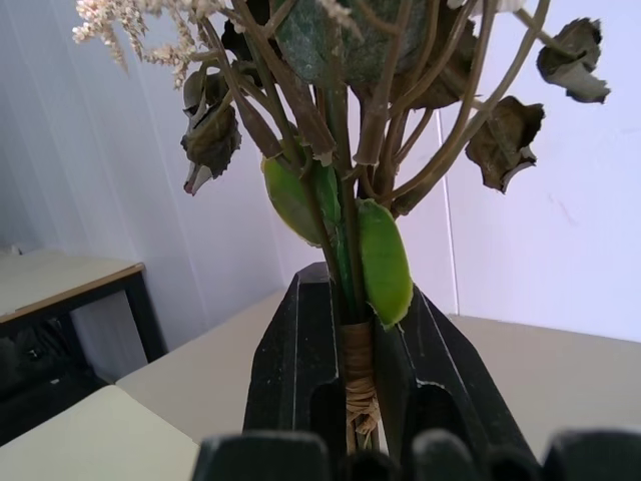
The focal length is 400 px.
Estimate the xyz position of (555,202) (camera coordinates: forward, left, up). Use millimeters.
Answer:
(525, -323, 50)

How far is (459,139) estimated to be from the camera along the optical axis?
0.277 feet

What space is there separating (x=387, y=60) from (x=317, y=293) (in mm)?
44

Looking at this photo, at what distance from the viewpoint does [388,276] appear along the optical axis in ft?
0.237

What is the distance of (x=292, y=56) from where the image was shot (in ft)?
0.233

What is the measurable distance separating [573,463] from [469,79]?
6.6 centimetres

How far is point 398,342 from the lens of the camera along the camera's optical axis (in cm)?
6.8

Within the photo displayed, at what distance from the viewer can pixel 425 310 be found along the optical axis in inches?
2.93

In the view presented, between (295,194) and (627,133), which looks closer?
(295,194)

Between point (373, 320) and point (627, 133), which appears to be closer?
point (373, 320)

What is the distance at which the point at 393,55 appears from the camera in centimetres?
6.8

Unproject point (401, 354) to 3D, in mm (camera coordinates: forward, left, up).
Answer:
(65, -14, -19)

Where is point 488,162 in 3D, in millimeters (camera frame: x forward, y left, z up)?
(96, -42, 19)

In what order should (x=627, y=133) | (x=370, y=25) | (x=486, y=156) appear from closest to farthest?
(x=370, y=25), (x=486, y=156), (x=627, y=133)

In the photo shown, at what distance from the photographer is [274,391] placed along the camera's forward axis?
0.060 m

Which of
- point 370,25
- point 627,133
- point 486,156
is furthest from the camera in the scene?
point 627,133

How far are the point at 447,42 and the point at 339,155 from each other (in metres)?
0.029

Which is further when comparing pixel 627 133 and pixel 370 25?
pixel 627 133

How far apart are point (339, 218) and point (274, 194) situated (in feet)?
0.051

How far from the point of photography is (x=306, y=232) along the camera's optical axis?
0.083 metres

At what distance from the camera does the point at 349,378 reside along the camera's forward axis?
81mm
